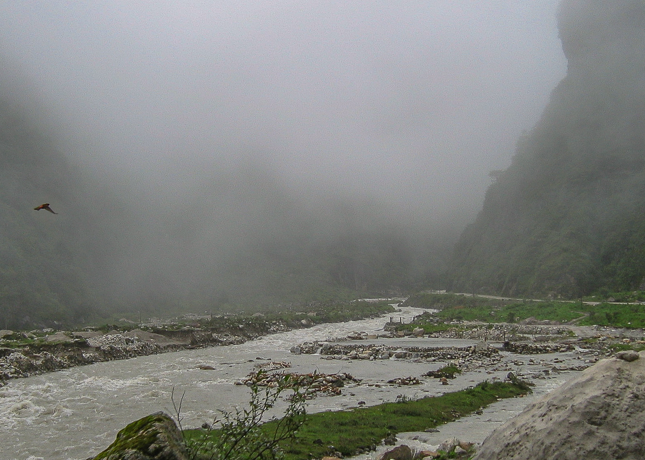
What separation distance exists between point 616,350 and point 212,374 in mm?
37096

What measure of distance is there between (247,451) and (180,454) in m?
2.61

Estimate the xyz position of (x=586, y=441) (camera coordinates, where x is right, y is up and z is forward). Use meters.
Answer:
(6.33, -5.08, 11.20)

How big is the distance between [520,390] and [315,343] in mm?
37631

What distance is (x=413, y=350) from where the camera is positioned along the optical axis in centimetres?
5508

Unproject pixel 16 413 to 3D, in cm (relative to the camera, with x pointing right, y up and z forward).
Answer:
(-1742, -1046, 2668)

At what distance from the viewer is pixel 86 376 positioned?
39.3 m

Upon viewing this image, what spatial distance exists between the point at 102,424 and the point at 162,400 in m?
5.63

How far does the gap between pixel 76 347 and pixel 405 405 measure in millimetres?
38167

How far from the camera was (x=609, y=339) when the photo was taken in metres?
52.3

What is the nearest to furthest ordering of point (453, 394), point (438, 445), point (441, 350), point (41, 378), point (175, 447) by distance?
point (175, 447) < point (438, 445) < point (453, 394) < point (41, 378) < point (441, 350)

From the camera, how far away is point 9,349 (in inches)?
1665

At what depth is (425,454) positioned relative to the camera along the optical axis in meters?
15.1

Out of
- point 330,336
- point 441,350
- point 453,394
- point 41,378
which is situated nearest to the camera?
point 453,394

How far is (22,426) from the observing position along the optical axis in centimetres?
2403

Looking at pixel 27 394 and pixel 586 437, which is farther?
pixel 27 394

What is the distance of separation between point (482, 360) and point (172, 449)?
40.5 metres

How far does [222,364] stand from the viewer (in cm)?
4702

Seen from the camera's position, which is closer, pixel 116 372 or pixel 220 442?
pixel 220 442

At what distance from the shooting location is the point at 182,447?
1073 cm

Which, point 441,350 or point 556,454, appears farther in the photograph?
point 441,350

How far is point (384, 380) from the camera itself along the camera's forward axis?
35.8m

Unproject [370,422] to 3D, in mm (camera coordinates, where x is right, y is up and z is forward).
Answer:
(2221, -8907, 21549)
